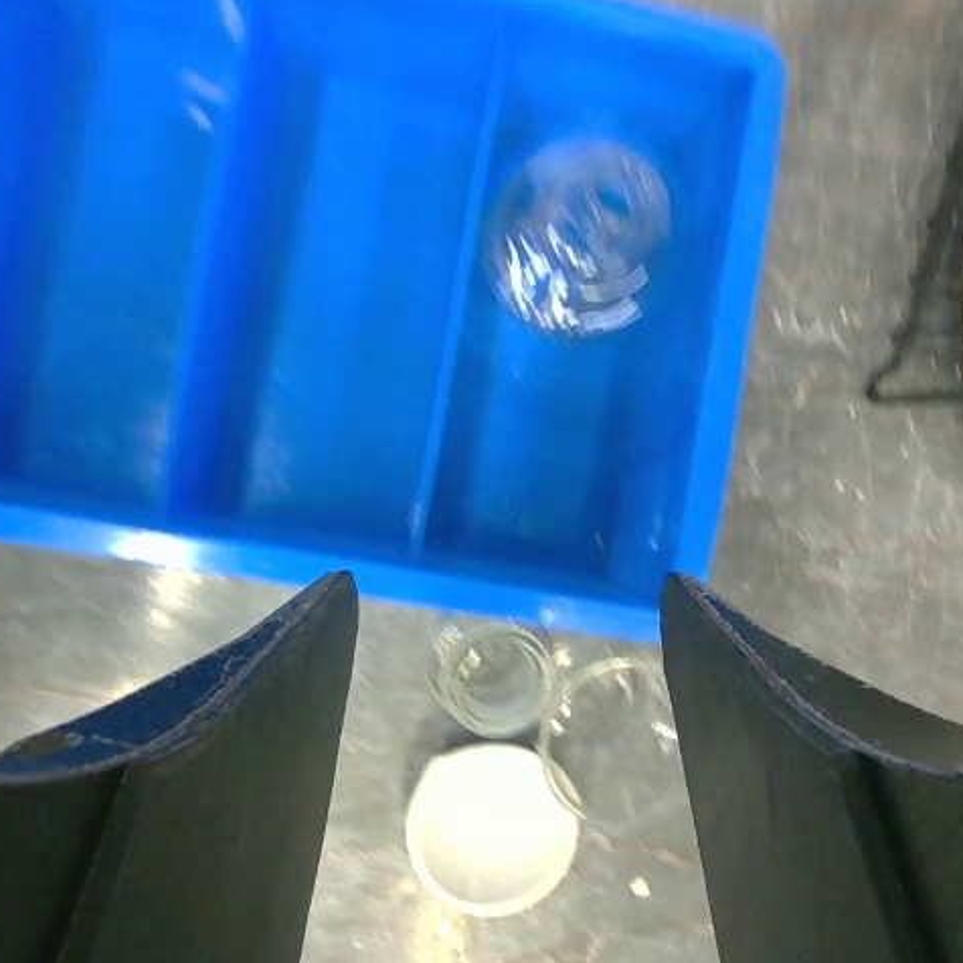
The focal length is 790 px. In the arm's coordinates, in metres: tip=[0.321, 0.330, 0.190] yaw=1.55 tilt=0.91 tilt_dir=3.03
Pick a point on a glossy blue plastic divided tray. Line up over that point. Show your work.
Glossy blue plastic divided tray: at (191, 328)
Where the gripper would land: (461, 552)
Offset right in the picture ≈ -0.088 m
Offset up in the picture ≈ 0.073 m
Picture right, in the arm's axes = (cos(yaw), sin(yaw)) = (cos(1.55), sin(1.55)) = (0.021, 1.000)
Picture up, in the arm's axes = (-sin(yaw), cos(yaw)) = (-1.000, 0.021)
Move = offset right × picture right + offset up × picture up = -0.088 × (0.021, 1.000) + 0.073 × (-1.000, 0.021) = (-0.075, -0.086) m
Goal = tip + move = (0.321, 0.330) + (-0.075, -0.086) = (0.246, 0.244) m
Distance to move = √((-0.075)² + (-0.086)²) = 0.114 m
Lined up to begin with (within 0.02 m)? 0.114 ≥ 0.02, so no
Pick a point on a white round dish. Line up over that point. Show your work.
White round dish: at (492, 838)
Where the gripper would land: (461, 552)
Offset right in the picture ≈ 0.013 m
Offset up in the picture ≈ -0.114 m
Picture right, in the arm's axes = (cos(yaw), sin(yaw)) = (cos(1.55), sin(1.55)) = (0.021, 1.000)
Picture up, in the arm's axes = (-sin(yaw), cos(yaw)) = (-1.000, 0.021)
Move = offset right × picture right + offset up × picture up = 0.013 × (0.021, 1.000) + (-0.114) × (-1.000, 0.021) = (0.114, 0.011) m
Goal = tip + move = (0.321, 0.330) + (0.114, 0.011) = (0.435, 0.341) m
Distance to move = √(0.114² + 0.011²) = 0.115 m
Lined up to begin with (within 0.02 m)? 0.115 ≥ 0.02, so no
